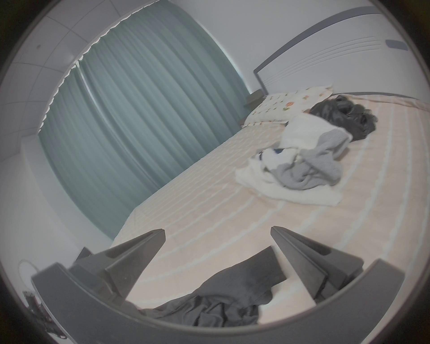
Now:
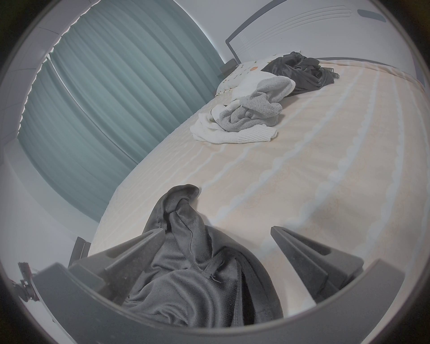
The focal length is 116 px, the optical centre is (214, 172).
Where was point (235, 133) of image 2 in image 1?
[299, 192]
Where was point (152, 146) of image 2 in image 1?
[175, 172]
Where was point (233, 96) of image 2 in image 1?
[285, 142]
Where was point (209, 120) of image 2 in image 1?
[263, 169]
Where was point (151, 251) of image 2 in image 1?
on the gripper
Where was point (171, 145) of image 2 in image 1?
[203, 180]
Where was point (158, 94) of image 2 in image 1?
[185, 120]
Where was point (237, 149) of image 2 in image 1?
[301, 212]
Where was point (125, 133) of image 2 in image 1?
[149, 155]
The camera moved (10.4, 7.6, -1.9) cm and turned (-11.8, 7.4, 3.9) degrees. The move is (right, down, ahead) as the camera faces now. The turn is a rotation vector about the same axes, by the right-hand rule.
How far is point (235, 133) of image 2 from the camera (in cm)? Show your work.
Match in image 1: (299, 192)
Lens distortion: too large to triangulate
Estimated depth ≈ 25.6 cm
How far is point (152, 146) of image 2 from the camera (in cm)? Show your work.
Match in image 1: (175, 172)
Lens distortion: too large to triangulate
Estimated depth ≈ 136.9 cm
